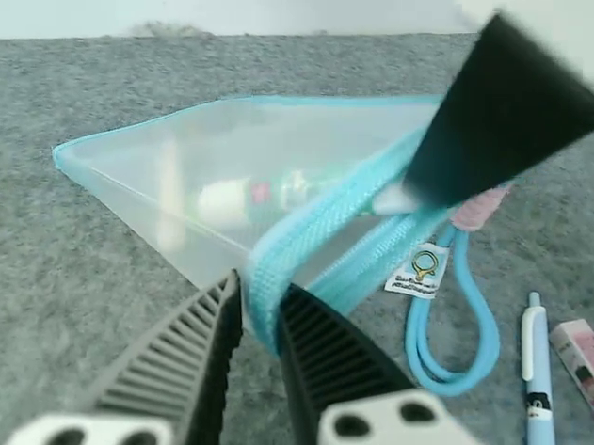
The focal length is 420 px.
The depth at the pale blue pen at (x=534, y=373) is 8 inches.
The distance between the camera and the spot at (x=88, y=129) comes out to 11 inches.
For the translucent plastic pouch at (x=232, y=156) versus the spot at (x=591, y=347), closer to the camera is the spot at (x=591, y=347).
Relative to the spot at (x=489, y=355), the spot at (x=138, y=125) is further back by 3 inches.
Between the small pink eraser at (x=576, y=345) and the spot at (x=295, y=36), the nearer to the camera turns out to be the small pink eraser at (x=576, y=345).
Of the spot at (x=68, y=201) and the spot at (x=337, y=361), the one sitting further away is the spot at (x=68, y=201).
